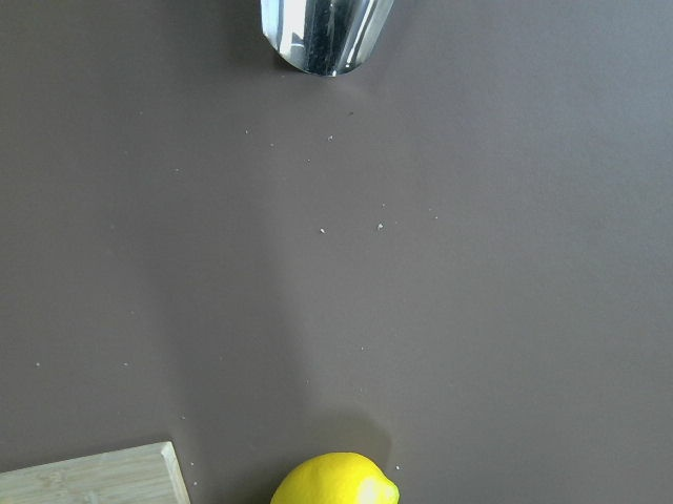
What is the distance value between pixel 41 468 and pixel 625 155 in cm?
47.3

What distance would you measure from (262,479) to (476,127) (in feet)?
0.982

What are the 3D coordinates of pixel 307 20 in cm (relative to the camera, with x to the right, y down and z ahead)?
(-1.9, -14.2, 29.9)

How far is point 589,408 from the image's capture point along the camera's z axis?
35.1cm

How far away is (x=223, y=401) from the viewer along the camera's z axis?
1.177 ft

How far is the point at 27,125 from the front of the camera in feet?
1.090

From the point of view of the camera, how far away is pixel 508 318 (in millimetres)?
342

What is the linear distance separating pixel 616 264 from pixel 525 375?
0.100m

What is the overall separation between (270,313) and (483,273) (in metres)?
0.152

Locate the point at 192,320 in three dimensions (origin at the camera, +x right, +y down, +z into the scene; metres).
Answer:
(-0.104, 0.051, 0.350)

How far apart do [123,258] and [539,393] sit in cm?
31.3

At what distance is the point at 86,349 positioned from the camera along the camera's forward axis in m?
0.355

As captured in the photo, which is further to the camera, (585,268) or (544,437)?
(544,437)

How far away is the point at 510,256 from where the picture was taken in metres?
0.335

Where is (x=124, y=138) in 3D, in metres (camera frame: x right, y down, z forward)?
(-0.145, -0.077, 0.331)

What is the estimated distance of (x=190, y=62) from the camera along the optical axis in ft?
1.059

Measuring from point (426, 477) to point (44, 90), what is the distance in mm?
386

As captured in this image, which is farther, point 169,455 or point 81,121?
point 169,455

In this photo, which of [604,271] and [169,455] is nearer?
[604,271]

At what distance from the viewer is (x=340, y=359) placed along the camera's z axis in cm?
35.1

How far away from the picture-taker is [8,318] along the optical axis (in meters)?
0.354
